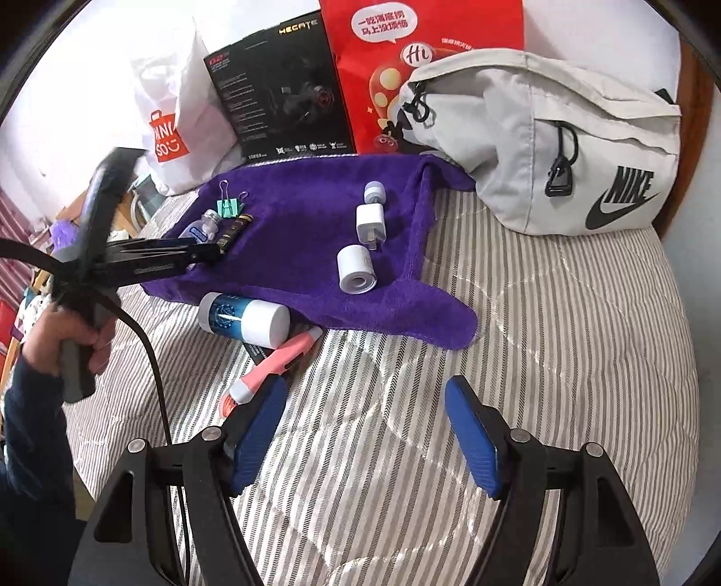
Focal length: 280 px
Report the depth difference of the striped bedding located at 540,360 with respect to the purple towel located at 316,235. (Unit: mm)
-102
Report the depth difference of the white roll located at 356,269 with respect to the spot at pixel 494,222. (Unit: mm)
-48
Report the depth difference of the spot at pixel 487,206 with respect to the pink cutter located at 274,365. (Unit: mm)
65
